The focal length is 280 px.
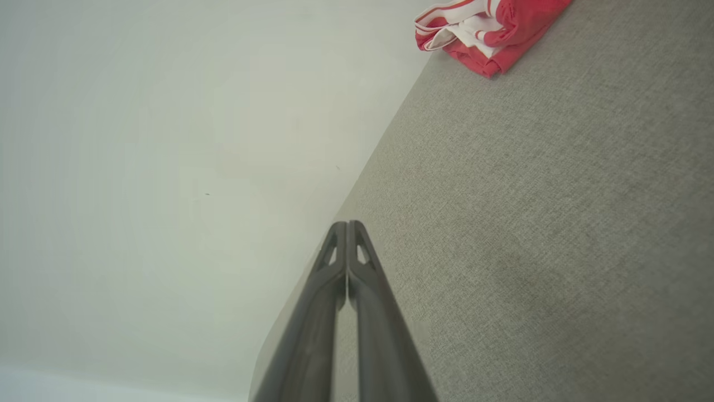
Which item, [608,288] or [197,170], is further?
[197,170]

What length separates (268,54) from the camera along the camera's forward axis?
1.640 ft

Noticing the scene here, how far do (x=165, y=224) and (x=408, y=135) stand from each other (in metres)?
0.60

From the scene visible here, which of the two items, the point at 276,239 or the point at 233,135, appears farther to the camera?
the point at 276,239

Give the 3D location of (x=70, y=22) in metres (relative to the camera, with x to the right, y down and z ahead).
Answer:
(-0.449, -0.314, 0.399)

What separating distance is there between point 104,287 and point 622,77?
39.31 inches

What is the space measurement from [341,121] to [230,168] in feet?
0.86

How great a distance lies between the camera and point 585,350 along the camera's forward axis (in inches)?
4.70

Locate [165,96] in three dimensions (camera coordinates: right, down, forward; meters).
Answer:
(-0.365, -0.242, 0.517)

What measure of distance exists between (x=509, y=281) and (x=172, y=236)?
0.73m

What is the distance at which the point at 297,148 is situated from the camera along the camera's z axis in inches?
23.07

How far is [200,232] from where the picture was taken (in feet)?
2.17

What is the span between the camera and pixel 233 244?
0.68 m

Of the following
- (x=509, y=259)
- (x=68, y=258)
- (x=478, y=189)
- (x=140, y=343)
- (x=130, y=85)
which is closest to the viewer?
(x=509, y=259)

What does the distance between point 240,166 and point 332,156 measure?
0.20 metres

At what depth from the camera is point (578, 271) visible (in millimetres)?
132

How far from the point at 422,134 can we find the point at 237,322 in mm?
763

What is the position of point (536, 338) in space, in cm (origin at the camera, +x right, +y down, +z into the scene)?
(9.2, 6.0, 13.8)

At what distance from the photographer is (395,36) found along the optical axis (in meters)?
0.50

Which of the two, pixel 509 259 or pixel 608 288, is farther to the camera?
pixel 509 259

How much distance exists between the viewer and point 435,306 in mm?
203

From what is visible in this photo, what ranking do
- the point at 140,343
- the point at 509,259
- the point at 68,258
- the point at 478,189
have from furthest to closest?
the point at 140,343 → the point at 68,258 → the point at 478,189 → the point at 509,259

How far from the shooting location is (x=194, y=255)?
68.9 cm
